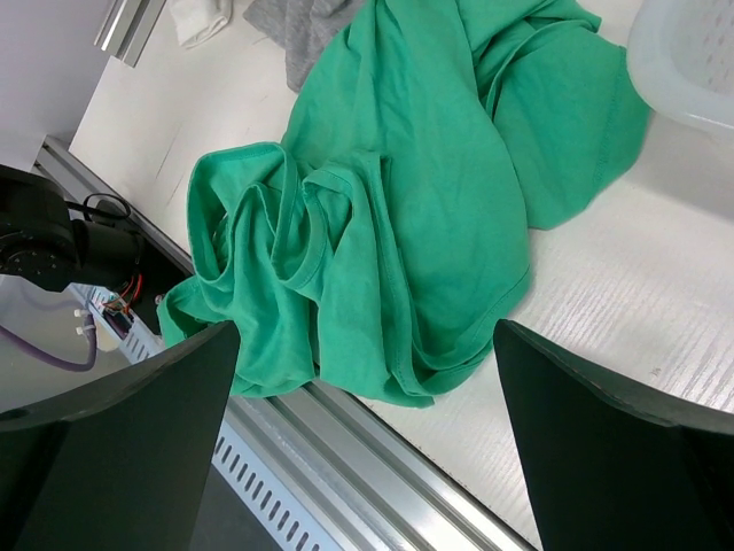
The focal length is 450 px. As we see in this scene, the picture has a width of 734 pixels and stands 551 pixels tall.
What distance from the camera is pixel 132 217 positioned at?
496mm

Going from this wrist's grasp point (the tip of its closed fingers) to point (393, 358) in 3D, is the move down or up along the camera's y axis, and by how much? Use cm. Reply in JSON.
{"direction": "down", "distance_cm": 2.7}

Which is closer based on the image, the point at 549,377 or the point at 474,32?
the point at 549,377

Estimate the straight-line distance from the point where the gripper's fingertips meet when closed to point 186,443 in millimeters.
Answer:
63

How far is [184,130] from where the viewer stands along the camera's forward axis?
47.9 cm

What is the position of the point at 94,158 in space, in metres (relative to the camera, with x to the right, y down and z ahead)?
(-0.348, -0.156, 0.564)

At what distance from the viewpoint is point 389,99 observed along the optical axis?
11.89 inches

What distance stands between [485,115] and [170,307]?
27.9 centimetres

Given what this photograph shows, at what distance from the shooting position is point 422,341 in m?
0.293

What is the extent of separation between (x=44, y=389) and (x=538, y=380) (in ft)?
2.020

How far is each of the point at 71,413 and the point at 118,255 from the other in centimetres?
41.1

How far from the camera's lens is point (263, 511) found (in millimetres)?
351

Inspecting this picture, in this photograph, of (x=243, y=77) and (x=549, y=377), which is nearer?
(x=549, y=377)

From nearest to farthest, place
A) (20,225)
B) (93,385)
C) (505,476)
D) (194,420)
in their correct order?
(93,385) < (194,420) < (505,476) < (20,225)

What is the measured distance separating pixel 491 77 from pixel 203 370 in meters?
0.251

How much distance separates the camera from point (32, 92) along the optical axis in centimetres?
58.0

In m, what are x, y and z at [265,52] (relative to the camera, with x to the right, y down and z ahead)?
(-0.100, -0.224, 0.434)

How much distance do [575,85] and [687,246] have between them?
111mm

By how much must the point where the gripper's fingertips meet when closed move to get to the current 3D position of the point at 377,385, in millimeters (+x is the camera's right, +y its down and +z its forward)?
(7, 42, 108)

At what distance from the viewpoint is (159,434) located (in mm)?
97

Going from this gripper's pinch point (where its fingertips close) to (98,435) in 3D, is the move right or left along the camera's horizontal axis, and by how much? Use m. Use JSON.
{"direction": "left", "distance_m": 0.045}

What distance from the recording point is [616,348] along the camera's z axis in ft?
0.827

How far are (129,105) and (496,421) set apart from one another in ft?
1.801

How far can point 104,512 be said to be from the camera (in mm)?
78

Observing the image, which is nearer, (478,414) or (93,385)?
(93,385)

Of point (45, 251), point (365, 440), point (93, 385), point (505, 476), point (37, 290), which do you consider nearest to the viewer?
point (93, 385)

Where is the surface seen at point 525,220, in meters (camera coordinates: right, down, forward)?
(0.093, -0.036, 0.263)
